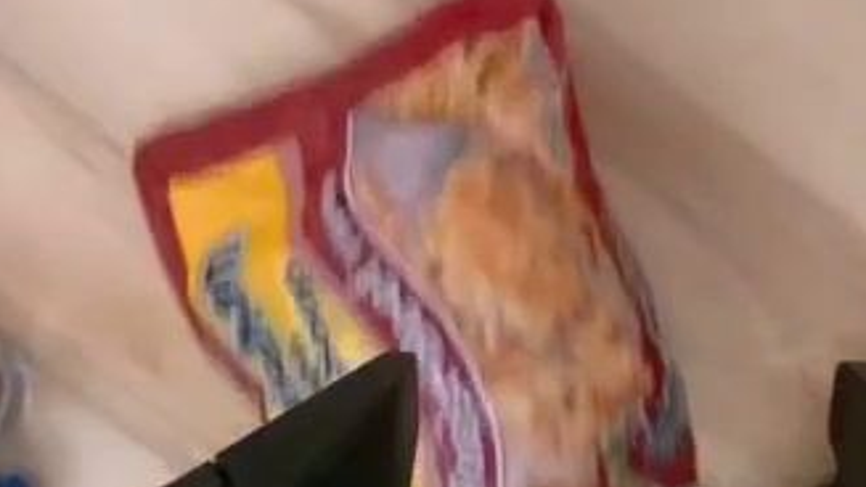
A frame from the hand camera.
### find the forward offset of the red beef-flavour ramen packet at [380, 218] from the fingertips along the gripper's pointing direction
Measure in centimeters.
8.2

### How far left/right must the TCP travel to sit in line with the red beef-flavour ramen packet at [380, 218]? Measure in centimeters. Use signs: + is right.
-4.8

